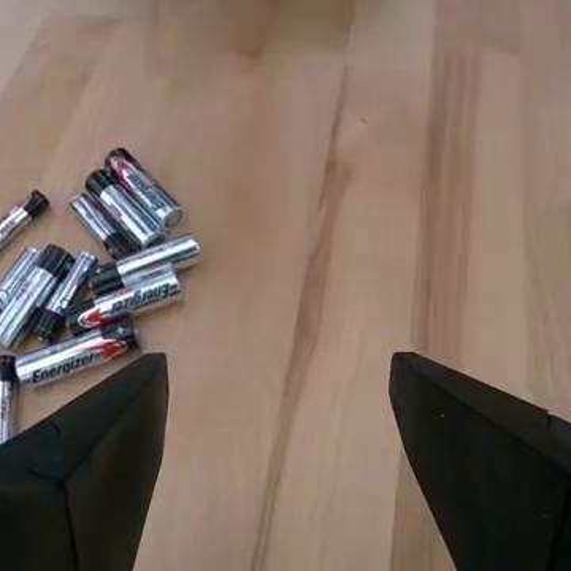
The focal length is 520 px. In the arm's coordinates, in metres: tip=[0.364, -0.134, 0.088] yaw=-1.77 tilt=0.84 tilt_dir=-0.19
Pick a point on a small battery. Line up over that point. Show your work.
Small battery: at (149, 192)
Spot straight below the gripper: (263, 463)
Gap right in the image ~ -0.050 m
Gap up in the image ~ 0.120 m
Image right, in the arm's axes = (cos(yaw), sin(yaw)) = (cos(-1.77), sin(-1.77)) = (-0.198, -0.980)
Image up, in the arm's axes = (-sin(yaw), cos(yaw)) = (0.980, -0.198)
Move = gap right * image right + gap up * image up = -0.050 * (-0.198, -0.980) + 0.120 * (0.980, -0.198) = (0.128, 0.025) m
Target = tip + move = (0.364, -0.134) + (0.128, 0.025) = (0.492, -0.109) m
Length of the move = sqrt(0.128**2 + 0.025**2) = 0.130 m
Lined up already (within 0.02 m)? 0.130 >= 0.02, so no
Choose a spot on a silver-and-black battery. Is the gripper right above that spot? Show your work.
Silver-and-black battery: at (11, 325)
Spot straight below the gripper: (263, 463)
Gap right in the image ~ -0.105 m
Gap up in the image ~ 0.054 m
Image right, in the arm's axes = (cos(yaw), sin(yaw)) = (cos(-1.77), sin(-1.77)) = (-0.198, -0.980)
Image up, in the arm's axes = (-sin(yaw), cos(yaw)) = (0.980, -0.198)
Move = gap right * image right + gap up * image up = -0.105 * (-0.198, -0.980) + 0.054 * (0.980, -0.198) = (0.074, 0.092) m
Target = tip + move = (0.364, -0.134) + (0.074, 0.092) = (0.438, -0.042) m
Length of the move = sqrt(0.074**2 + 0.092**2) = 0.118 m
Lined up (within 0.02 m)? 0.118 >= 0.02, so no
